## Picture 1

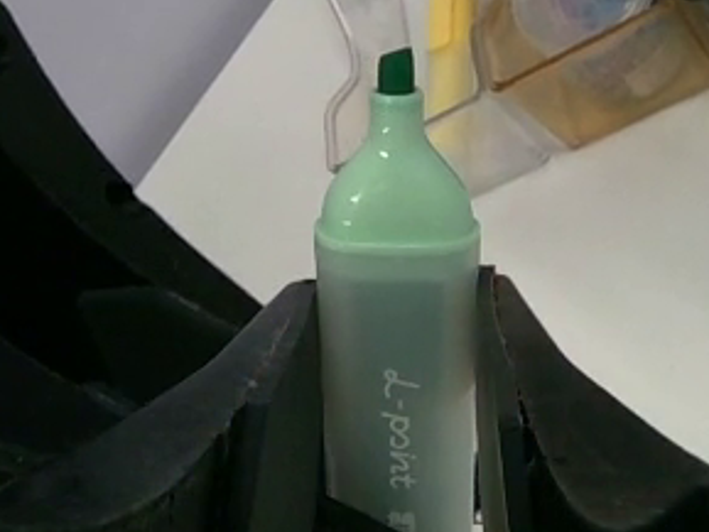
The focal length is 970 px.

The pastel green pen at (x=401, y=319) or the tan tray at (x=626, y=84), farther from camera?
the tan tray
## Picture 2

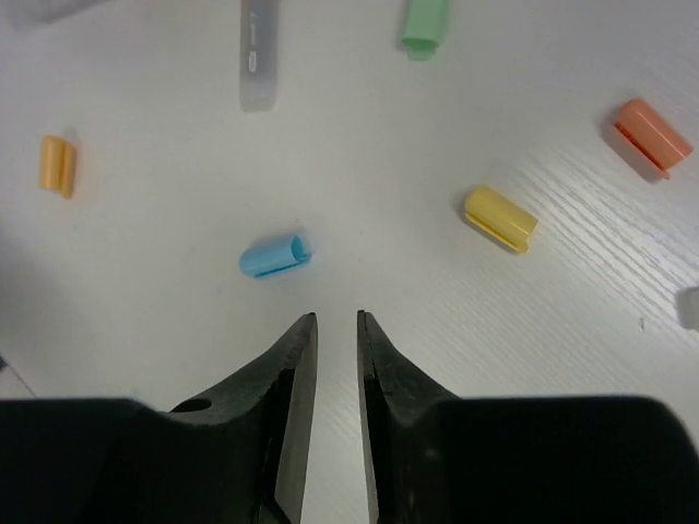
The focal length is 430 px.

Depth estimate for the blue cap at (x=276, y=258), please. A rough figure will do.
27 centimetres
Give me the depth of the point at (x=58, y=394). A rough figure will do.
35 centimetres
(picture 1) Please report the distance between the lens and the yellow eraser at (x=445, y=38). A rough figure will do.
47 centimetres
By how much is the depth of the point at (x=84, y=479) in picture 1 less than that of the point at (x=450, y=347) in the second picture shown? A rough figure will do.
19 centimetres
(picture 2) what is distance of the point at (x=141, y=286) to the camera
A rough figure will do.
32 centimetres
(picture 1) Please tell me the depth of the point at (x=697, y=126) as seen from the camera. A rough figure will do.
38 centimetres
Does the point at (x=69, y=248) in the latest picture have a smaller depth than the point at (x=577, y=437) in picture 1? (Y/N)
N
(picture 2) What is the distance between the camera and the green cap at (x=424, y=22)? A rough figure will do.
25 centimetres
